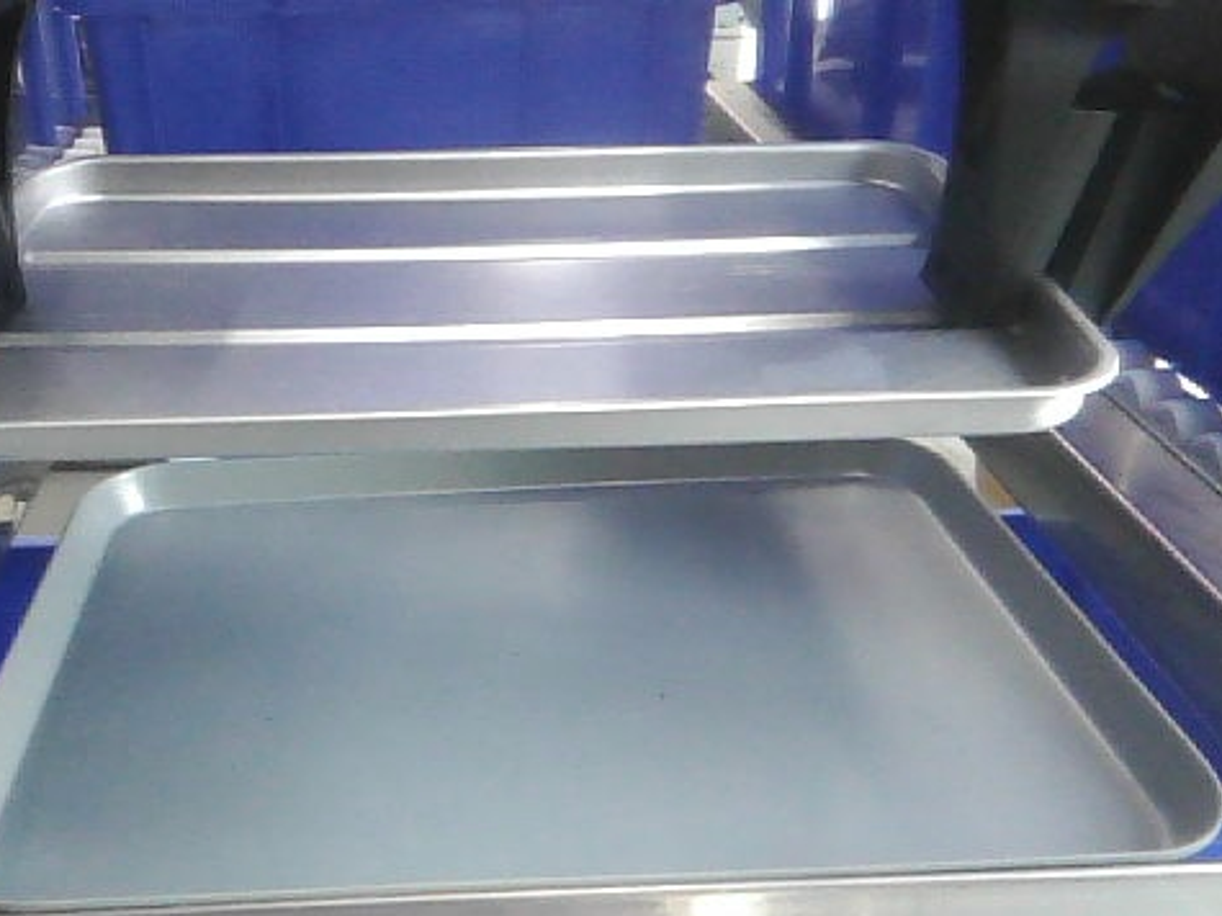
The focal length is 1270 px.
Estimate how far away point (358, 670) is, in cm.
42.0
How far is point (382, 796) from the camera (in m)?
0.366
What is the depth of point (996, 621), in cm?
43.7
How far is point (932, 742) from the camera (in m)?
0.384
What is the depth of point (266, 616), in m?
0.450
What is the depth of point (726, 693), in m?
0.402
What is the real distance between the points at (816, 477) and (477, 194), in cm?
24.2
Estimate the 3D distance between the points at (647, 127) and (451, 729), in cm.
45.3
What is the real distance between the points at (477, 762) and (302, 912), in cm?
8.5
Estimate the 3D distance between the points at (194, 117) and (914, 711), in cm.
51.9
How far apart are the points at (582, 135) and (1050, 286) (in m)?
0.504
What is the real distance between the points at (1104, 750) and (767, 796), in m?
0.105
